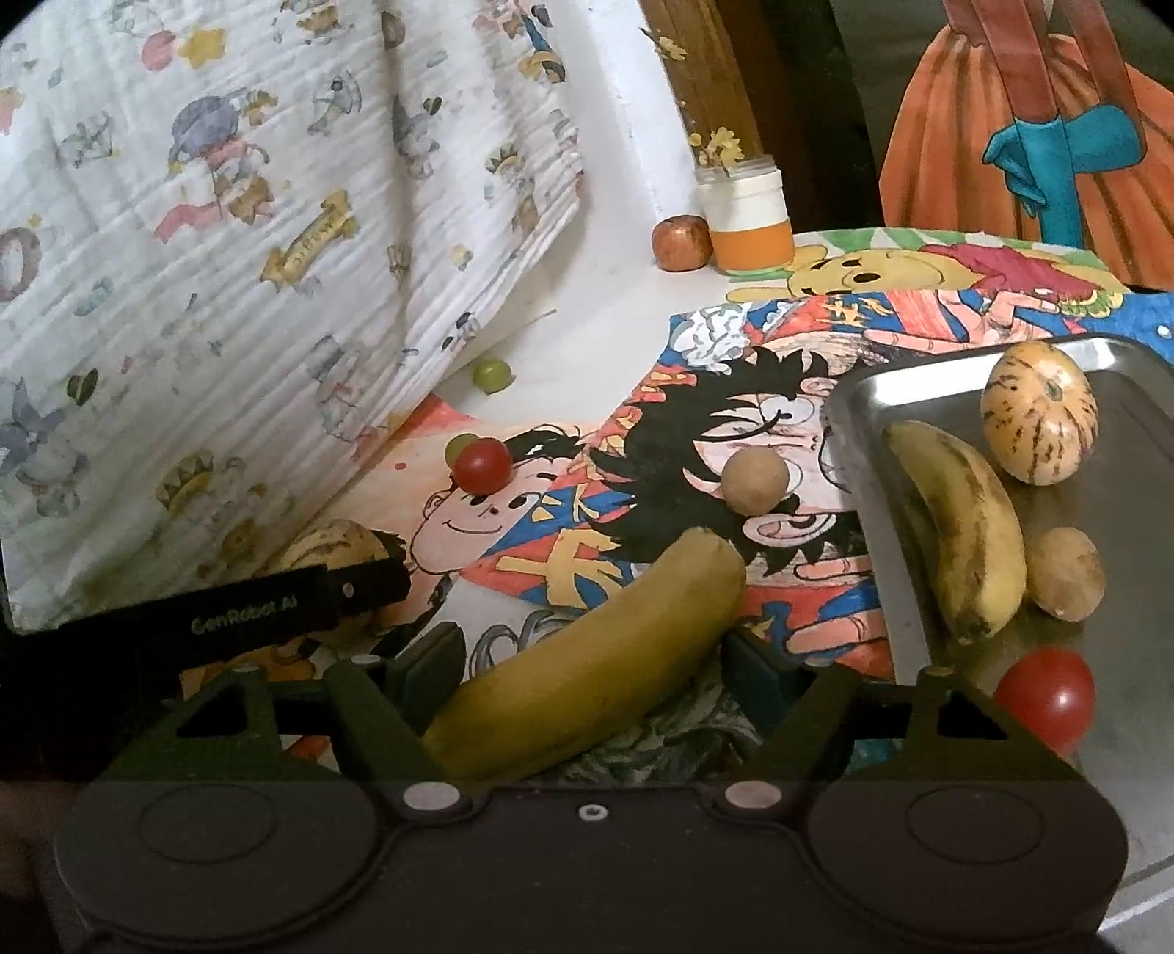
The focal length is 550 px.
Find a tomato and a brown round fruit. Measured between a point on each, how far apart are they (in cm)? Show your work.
Tomato: pixel (483, 468), depth ≈ 27.8 cm
Brown round fruit: pixel (756, 481), depth ≈ 20.0 cm
Offset in the image plane ≈ 11.8 cm
Depth offset = 27.8 − 20.0 = 7.8 cm
Total distance = √(offset in the image plane² + depth offset²) = √(11.8² + 7.8²) = 14.1 cm
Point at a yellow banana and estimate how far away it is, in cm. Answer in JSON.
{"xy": [980, 581], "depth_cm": 12.0}
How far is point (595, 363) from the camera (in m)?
0.388
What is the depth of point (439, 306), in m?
0.336
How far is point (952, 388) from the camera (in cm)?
22.7
